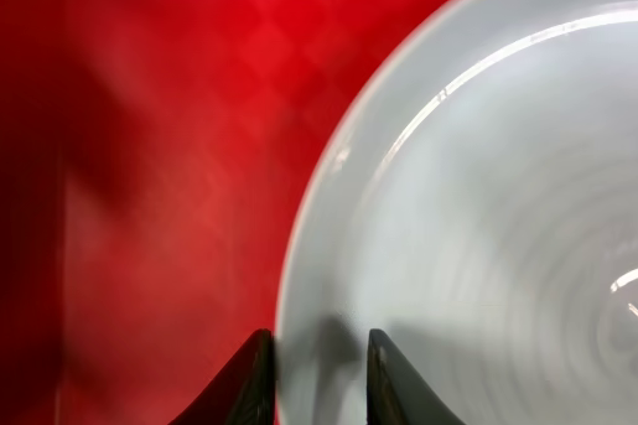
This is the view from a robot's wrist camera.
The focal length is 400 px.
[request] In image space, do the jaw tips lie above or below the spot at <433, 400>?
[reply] Above.
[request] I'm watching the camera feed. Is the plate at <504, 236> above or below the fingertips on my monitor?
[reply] Above.
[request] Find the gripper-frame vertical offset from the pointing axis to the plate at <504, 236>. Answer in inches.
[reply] Up by 0.8 inches.
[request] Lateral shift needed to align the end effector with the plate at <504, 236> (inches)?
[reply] Right by 1.9 inches.
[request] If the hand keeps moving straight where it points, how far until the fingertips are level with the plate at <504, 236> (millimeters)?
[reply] Around 18 millimeters.
